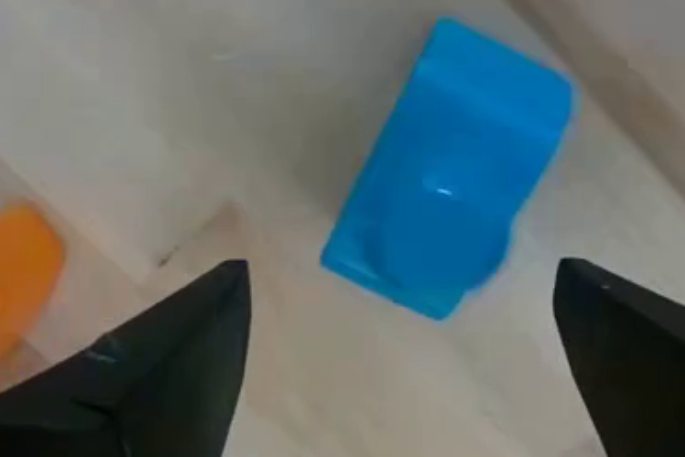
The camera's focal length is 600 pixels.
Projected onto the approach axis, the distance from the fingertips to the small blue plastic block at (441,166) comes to 0.015 m.
